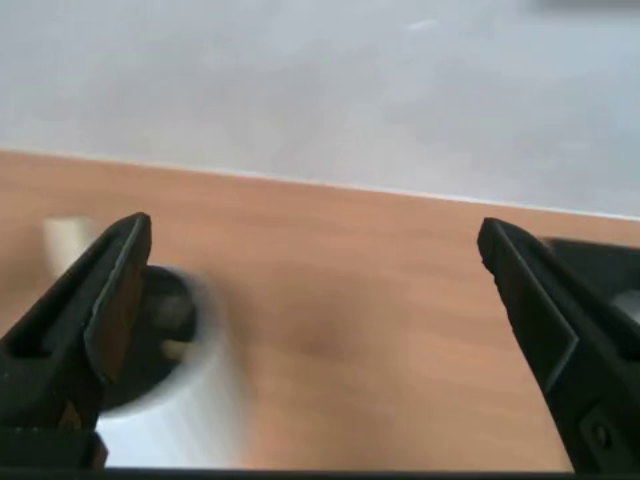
I want to know how far the holder at (168,360) is from the camera. Roughly is fine. Tell me briefly. About 13 in.
Which has the lower depth value, pixel (232,75) or pixel (214,392)? Answer in a sentence. Pixel (214,392) is closer to the camera.
How far off is pixel (200,94) from whoever took this picture? Roughly is fine. Tell me briefly. Approximately 29 in.
what depth is pixel (352,107) at
Roughly is fine. Answer in a sentence. I'd say 27 in.
